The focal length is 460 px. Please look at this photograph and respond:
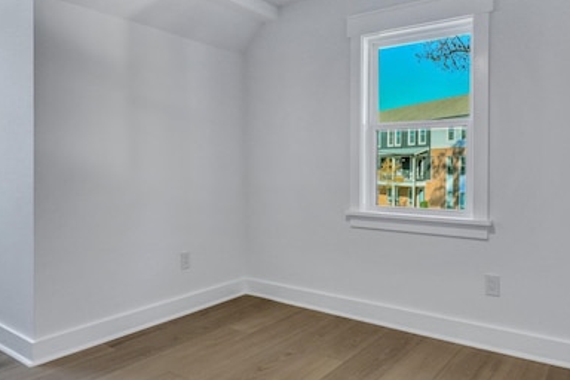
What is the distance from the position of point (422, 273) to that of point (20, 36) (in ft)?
9.54

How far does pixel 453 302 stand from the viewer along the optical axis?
295 cm

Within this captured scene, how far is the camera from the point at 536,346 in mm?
2652

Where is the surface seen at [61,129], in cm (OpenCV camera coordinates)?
(-133, -37, 277)

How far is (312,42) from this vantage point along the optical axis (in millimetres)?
3503

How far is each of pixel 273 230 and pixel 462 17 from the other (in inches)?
84.8

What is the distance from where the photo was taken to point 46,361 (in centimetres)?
271

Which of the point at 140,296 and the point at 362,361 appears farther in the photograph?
the point at 140,296

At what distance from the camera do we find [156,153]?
333 cm

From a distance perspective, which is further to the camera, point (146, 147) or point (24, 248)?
point (146, 147)

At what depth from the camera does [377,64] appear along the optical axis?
10.8 ft

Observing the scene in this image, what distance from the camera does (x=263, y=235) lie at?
12.9 ft

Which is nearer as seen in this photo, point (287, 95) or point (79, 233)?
point (79, 233)

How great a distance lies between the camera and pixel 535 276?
2.65 metres

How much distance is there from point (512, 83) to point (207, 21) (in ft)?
7.19

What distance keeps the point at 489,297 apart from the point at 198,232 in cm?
214

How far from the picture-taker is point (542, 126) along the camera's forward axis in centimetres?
257

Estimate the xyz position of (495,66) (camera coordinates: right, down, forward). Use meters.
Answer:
(1.29, -0.76, 2.70)

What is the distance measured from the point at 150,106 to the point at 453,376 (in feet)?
8.45

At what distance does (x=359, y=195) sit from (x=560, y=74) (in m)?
1.48

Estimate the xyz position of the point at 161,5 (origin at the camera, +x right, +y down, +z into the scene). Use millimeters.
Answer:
(-839, -1260, 3066)
